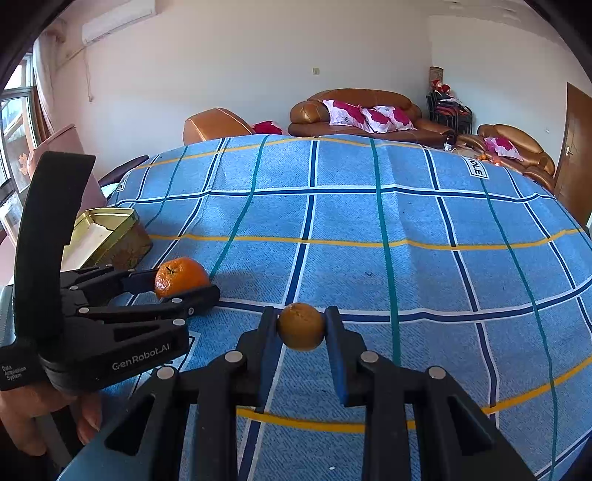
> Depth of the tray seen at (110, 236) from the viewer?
approx. 17.7 cm
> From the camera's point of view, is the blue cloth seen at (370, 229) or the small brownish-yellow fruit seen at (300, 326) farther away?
the blue cloth
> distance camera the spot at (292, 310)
approx. 11.1 cm
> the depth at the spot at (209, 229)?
approx. 24.6 cm
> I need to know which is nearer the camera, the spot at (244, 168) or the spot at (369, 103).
the spot at (244, 168)
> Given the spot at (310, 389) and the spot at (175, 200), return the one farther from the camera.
the spot at (175, 200)
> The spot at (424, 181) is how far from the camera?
approx. 23.5 cm
